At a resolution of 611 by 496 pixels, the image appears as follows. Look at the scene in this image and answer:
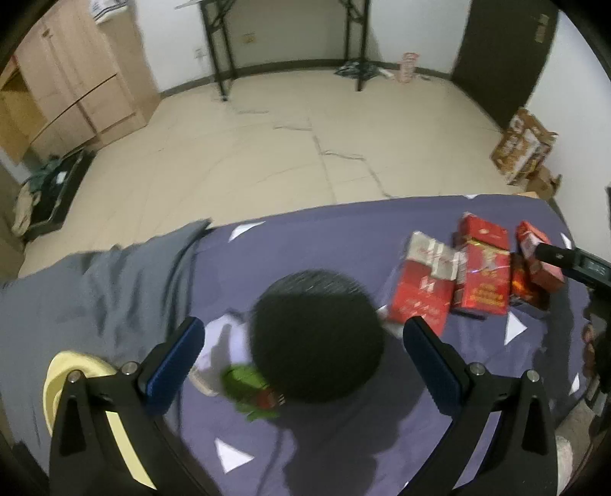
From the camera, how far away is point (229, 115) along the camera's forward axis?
1.151 meters

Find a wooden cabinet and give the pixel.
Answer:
(72, 79)

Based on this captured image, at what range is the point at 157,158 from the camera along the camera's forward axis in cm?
103.9

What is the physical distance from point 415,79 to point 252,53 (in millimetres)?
1342

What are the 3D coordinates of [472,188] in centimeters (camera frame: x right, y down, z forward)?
(85.8, -30.9, 87.6)

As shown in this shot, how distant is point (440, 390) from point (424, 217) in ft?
0.673

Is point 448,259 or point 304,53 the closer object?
point 448,259

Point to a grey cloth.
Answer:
[95,289]

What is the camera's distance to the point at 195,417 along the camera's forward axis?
165 mm

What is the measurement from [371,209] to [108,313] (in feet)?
1.016

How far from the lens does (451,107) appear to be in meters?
1.201

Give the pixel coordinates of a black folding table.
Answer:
[363,43]

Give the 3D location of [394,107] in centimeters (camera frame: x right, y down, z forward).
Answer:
(59.4, -88.9, 114.9)

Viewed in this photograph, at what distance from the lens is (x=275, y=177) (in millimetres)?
915

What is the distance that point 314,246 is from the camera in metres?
0.223

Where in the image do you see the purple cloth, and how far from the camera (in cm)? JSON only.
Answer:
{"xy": [336, 237], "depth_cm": 22.4}

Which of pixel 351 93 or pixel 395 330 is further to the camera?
pixel 351 93

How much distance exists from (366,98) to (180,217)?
4.164 ft

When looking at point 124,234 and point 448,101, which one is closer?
point 124,234

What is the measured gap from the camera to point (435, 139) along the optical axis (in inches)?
40.48

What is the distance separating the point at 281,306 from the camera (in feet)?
0.350

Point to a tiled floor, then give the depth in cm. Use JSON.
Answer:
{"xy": [267, 152], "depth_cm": 98.7}
